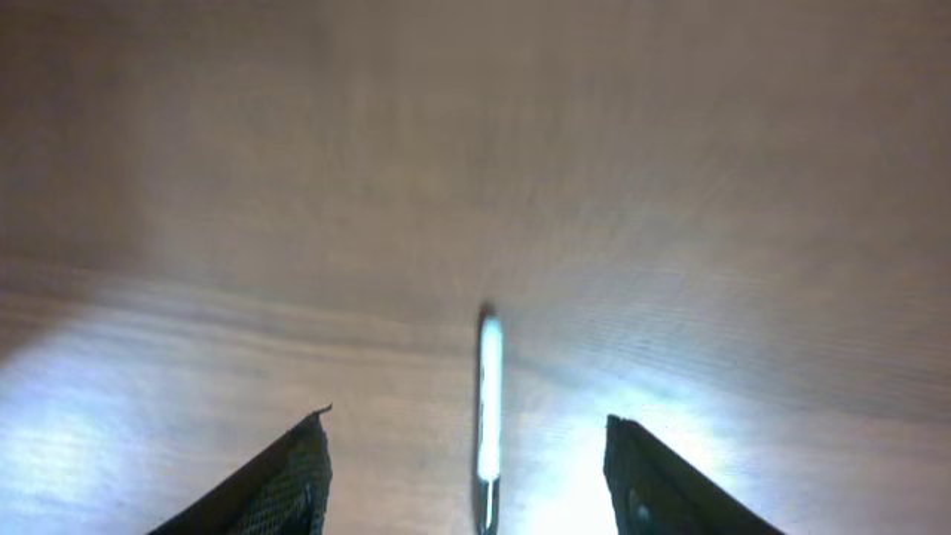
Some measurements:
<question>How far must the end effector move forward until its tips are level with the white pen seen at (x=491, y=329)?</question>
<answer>0.135 m.</answer>
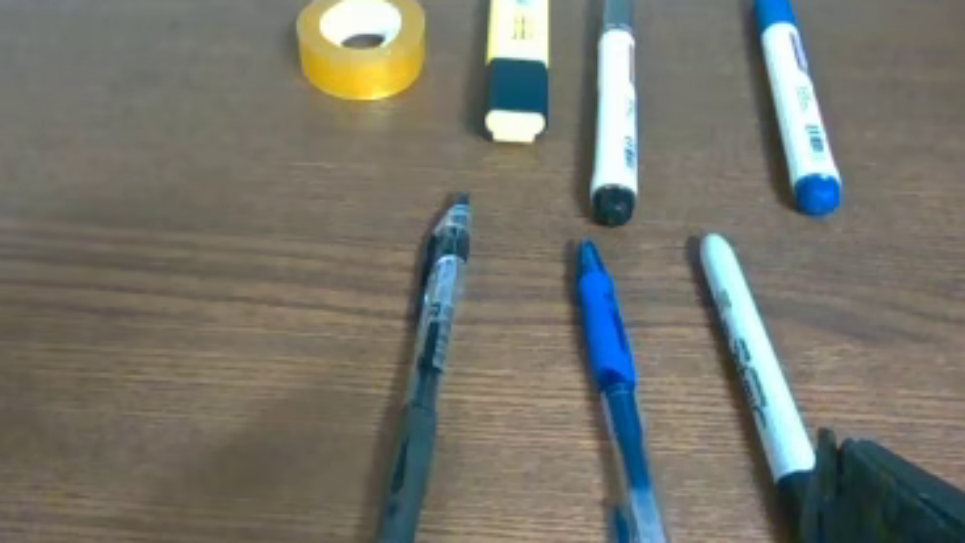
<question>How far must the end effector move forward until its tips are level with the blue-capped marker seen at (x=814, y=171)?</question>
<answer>0.200 m.</answer>
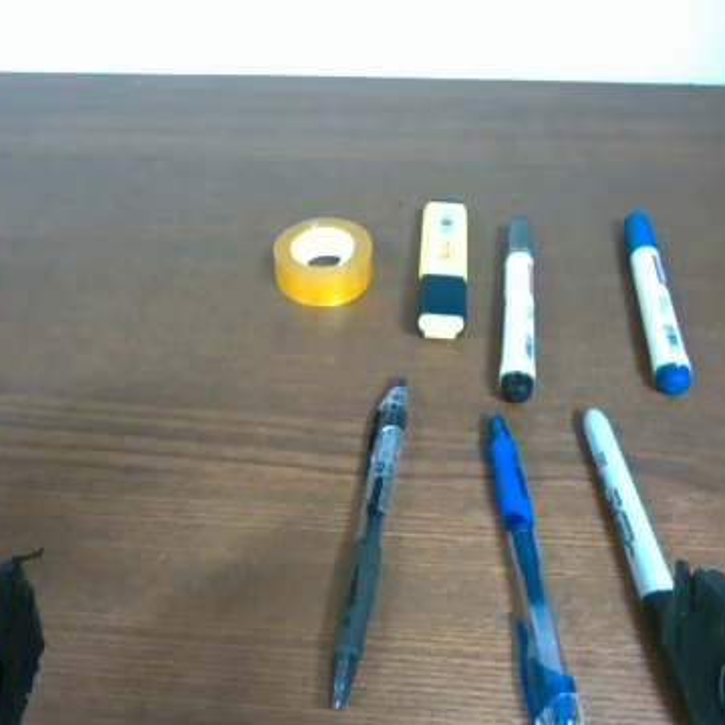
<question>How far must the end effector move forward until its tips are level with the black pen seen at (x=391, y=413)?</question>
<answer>0.176 m.</answer>
